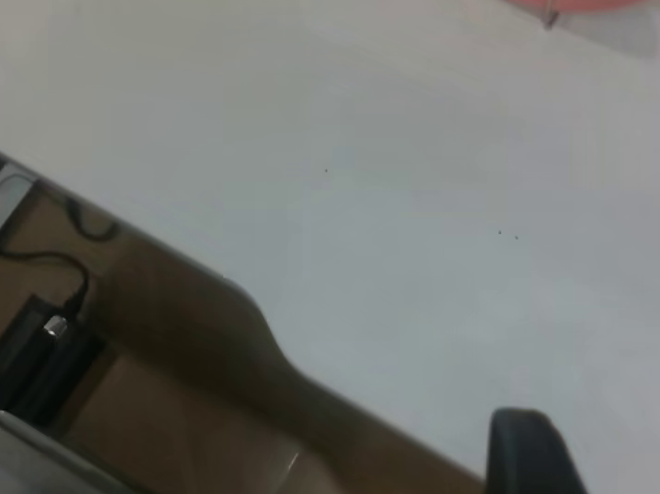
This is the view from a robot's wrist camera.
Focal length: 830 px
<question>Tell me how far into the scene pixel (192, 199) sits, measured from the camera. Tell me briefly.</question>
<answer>Close to 47.9 centimeters.</answer>
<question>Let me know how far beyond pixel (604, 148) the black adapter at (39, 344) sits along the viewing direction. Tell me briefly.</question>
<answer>About 78.0 centimeters further away.</answer>
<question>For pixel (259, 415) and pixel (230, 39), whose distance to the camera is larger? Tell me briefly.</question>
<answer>I think pixel (259, 415).</answer>
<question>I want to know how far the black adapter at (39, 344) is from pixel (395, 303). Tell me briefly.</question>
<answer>Best guess: 94.5 centimeters.</answer>
